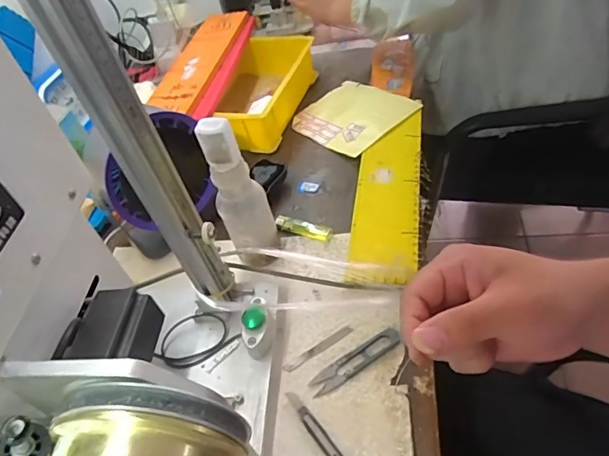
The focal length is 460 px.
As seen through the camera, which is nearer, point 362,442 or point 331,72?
point 362,442

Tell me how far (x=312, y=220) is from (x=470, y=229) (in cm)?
90.8

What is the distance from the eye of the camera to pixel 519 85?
2.519ft

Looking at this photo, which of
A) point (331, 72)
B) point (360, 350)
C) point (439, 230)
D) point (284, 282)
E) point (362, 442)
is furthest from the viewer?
point (439, 230)

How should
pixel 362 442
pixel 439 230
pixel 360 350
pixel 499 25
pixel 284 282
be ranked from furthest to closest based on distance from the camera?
1. pixel 439 230
2. pixel 499 25
3. pixel 284 282
4. pixel 360 350
5. pixel 362 442

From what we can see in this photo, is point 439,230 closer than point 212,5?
No

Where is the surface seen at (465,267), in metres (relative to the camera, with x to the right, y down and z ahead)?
(0.103, 0.025, 0.299)

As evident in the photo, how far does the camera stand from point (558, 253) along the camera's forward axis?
1348 millimetres

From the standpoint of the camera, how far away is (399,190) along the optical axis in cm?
60.0

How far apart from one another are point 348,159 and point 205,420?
0.471m

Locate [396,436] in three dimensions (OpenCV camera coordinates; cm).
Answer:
(8.1, 18.5, 41.1)

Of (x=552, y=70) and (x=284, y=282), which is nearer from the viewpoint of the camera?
(x=284, y=282)

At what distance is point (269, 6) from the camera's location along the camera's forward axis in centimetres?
93.8

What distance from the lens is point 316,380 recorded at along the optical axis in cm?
46.0

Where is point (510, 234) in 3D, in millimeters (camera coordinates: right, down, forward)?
(607, 20, 1367)

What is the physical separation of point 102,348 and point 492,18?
2.299 feet

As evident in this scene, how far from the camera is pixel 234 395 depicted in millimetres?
446

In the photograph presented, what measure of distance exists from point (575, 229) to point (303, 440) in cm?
118.2

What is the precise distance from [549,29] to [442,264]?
0.619m

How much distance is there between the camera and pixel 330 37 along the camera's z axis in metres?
0.916

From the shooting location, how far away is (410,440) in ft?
1.331

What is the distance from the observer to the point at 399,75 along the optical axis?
78.2cm

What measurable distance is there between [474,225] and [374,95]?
0.762m
